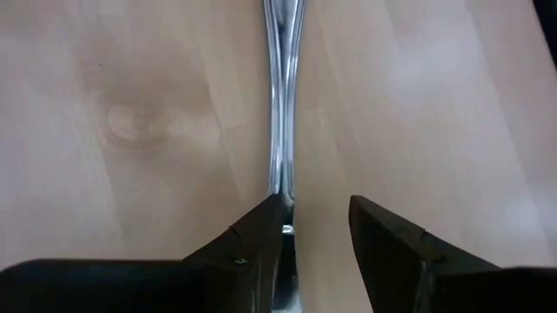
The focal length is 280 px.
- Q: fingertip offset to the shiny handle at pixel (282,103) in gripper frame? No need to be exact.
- left: 10 millimeters / up: 37 millimeters / forward: 21 millimeters
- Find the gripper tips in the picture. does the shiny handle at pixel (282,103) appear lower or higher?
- higher
